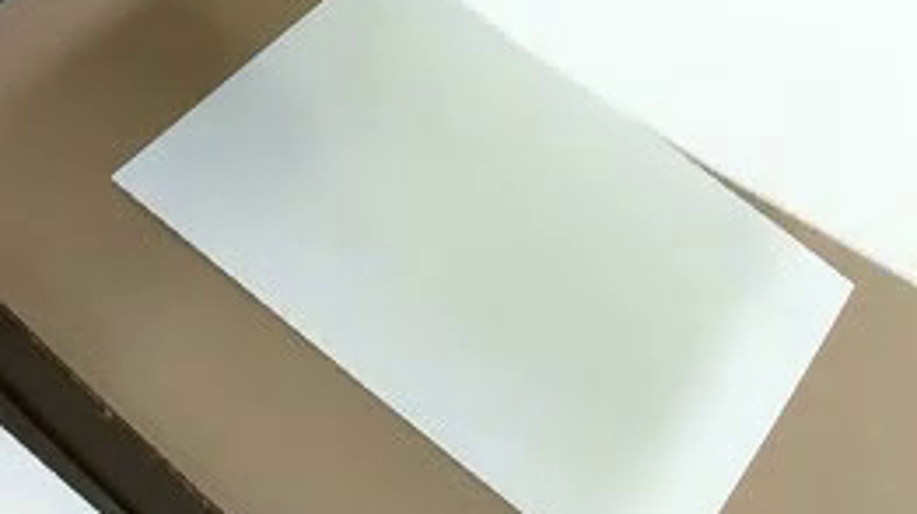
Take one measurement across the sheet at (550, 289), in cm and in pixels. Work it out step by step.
True size: about 29.3 cm
Edge pixels: (256, 57), (753, 450)
Apparent size = sqrt((753 - 256)^2 + (450 - 57)^2) = 634 px
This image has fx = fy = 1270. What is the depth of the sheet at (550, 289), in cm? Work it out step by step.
Distance from the camera = focal length * true size / apparent size = 1270 * 29.3 / 634 = 58.7 cm
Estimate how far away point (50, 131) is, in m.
0.562
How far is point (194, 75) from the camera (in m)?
0.592
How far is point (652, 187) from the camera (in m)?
0.596
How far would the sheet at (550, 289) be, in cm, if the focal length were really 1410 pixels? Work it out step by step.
Distance from the camera = focal length * true size / apparent size = 1410 * 29.3 / 634 = 65.2 cm
